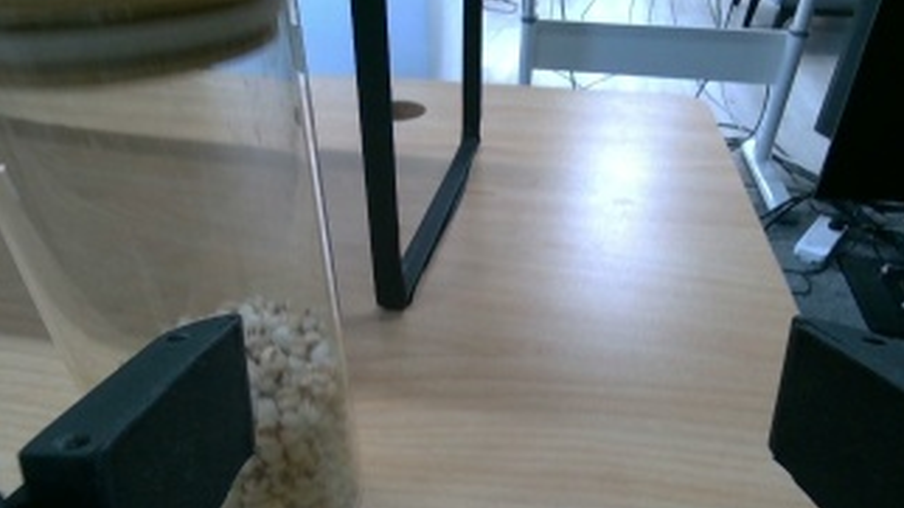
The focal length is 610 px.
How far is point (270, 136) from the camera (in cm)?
11.3
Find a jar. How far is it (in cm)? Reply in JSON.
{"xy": [116, 85], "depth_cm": 9.2}
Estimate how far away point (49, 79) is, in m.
0.089
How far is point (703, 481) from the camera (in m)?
0.202
